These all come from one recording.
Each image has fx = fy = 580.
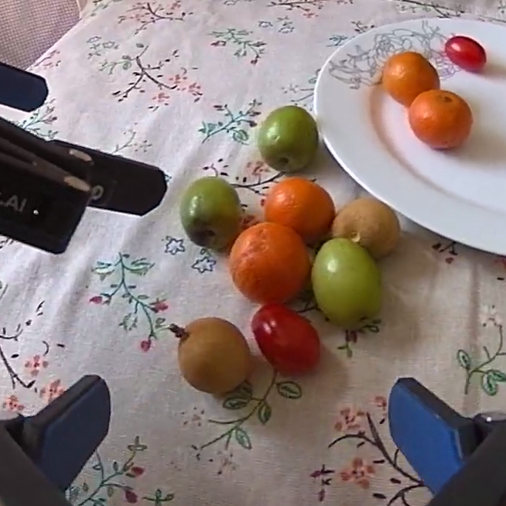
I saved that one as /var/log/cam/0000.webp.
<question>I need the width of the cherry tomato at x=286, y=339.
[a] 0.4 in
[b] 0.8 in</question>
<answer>b</answer>
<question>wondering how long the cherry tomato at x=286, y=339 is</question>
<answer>1.2 in.</answer>
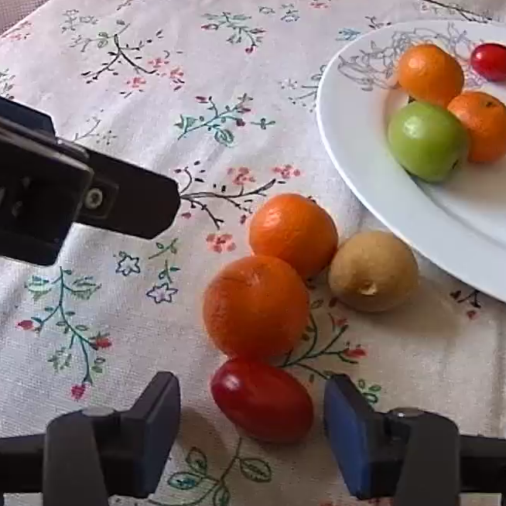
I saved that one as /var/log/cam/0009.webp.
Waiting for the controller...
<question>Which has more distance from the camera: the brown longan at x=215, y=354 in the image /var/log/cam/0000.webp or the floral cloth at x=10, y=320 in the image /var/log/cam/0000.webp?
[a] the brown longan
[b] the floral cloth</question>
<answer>b</answer>
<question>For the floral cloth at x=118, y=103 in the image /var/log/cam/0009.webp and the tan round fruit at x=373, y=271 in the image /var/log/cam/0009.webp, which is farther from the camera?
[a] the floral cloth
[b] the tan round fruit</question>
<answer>a</answer>
